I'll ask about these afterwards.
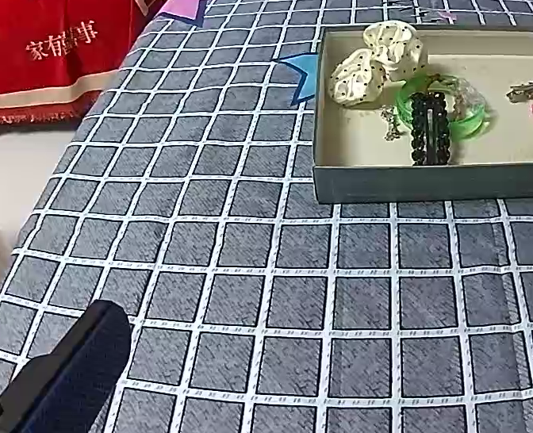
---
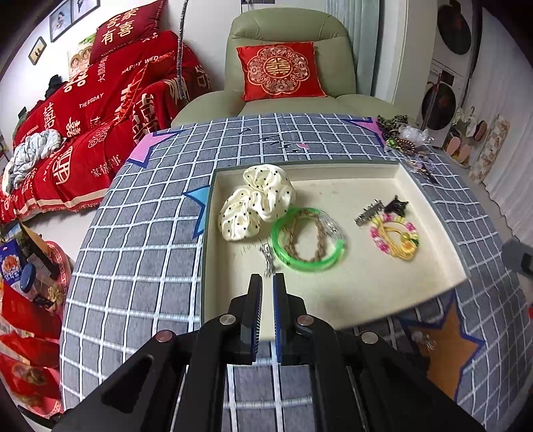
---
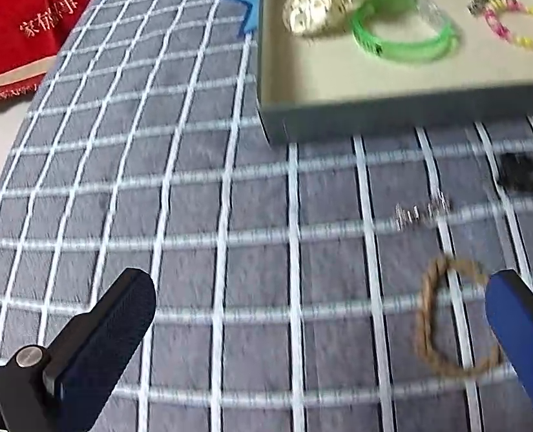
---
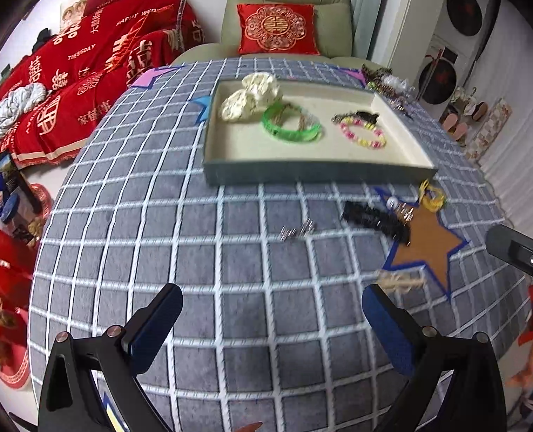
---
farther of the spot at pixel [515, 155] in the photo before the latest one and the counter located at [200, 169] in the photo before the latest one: the counter located at [200, 169] in the photo before the latest one
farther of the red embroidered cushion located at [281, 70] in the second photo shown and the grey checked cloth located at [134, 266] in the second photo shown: the red embroidered cushion
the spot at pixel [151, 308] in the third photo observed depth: 11 centimetres
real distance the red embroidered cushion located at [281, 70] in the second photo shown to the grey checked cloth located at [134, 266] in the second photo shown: 103 centimetres
